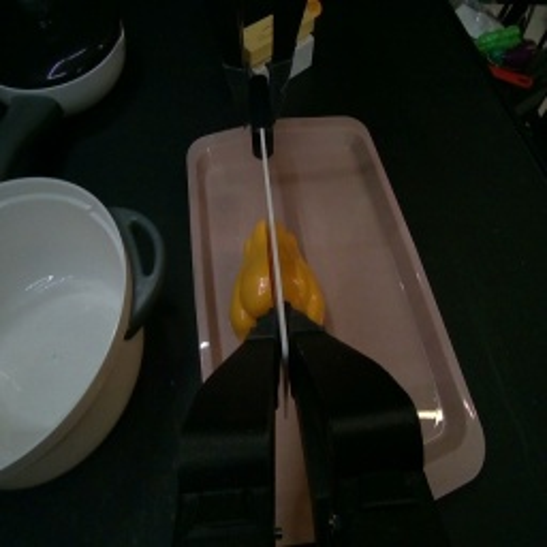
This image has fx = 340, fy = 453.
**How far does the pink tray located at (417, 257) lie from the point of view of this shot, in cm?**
23.5

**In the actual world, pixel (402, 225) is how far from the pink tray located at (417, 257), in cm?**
2.2

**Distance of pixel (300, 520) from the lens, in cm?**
17.9

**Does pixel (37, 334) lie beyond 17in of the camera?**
nope

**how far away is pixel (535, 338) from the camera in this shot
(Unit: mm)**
231

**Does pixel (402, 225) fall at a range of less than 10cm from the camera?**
nope

